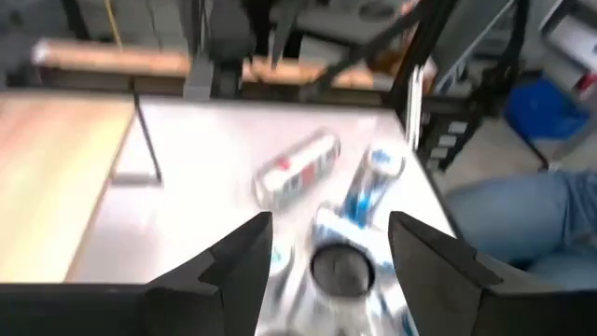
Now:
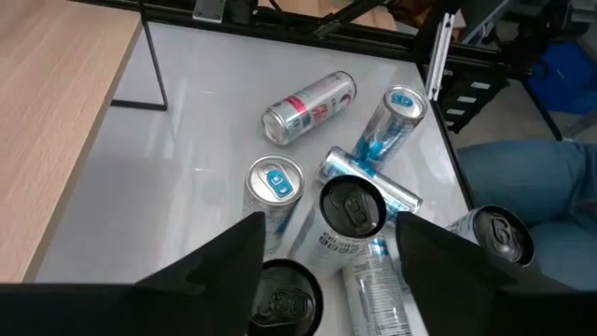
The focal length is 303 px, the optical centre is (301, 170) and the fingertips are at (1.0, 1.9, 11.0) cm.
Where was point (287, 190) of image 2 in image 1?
[279, 259]
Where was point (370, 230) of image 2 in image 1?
[364, 289]
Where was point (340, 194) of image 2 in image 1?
[329, 261]
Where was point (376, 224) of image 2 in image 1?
[368, 284]
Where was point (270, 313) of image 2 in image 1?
out of view
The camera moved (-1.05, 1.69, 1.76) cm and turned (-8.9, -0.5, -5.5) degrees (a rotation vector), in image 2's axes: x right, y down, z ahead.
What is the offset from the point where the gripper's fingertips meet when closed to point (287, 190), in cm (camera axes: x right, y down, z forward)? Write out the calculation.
Match in image 1: (279, 259)
Lens distortion: small
With the camera's turn undone = (279, 259) rotated by (8.9, 0.5, 5.5) degrees = (276, 207)
Disparity in y = 207 - 190 = 17 px
Pixels from centre = 207 - 170 = 37 px
Depth = (focal length * move down - pixels from centre * move ahead) / disparity = (303 * 1.69 - 37 * 1.76) / 17 = (512.07 - 65.12) / 17 = 446.95 / 17 = 26.3 cm
Right of the camera = (x - centre x) * depth / focal length = (287 - 301) * 26.3 / 303 = -1.2 cm
Down from the camera = (y - centre y) * depth / focal length = (190 - 170) * 26.3 / 303 = 1.7 cm
Offset = (right, down, depth) - fingertips = (-1.2, 1.7, 26.3) - (1.0, 1.9, 11.0) = (-2.2, -0.2, 15.3) cm
Between the fingers? no
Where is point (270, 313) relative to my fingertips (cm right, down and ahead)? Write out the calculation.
Match in image 1: out of view, so can't triangulate
Depth ≈ 18.3 cm
Right of the camera = (x - centre x) * depth / focal length = (270 - 301) * 18.3 / 303 = -1.9 cm
Down from the camera = (y - centre y) * depth / focal length = (313 - 170) * 18.3 / 303 = 8.6 cm
Offset = (right, down, depth) - fingertips = (-1.9, 8.6, 18.3) - (1.0, 1.9, 11.0) = (-2.9, 6.7, 7.3) cm
Between the fingers? no
